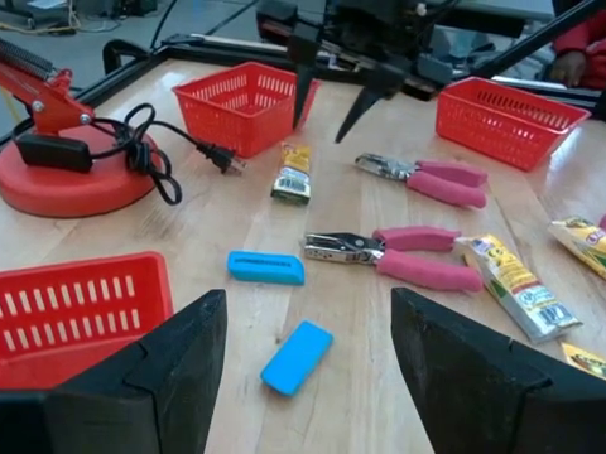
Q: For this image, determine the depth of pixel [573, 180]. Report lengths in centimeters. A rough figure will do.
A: 51 cm
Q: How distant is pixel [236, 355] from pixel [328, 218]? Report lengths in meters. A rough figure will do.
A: 0.17 m
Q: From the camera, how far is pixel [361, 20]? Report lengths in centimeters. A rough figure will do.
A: 36 cm
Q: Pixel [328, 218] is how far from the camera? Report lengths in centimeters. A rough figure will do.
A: 39 cm
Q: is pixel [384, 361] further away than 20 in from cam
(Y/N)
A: N
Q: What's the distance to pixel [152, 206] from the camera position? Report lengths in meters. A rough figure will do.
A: 0.37 m
